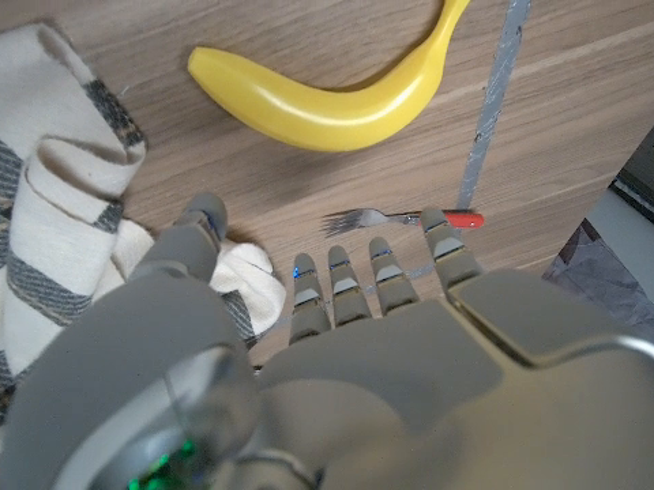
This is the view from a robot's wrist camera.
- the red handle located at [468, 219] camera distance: 34.9 centimeters
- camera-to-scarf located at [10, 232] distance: 20.1 centimeters
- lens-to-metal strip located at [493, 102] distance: 26.2 centimeters
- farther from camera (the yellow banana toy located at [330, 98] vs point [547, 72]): point [547, 72]
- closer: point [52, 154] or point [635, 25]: point [52, 154]
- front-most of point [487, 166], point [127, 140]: point [127, 140]
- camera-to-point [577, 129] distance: 31.6 centimeters
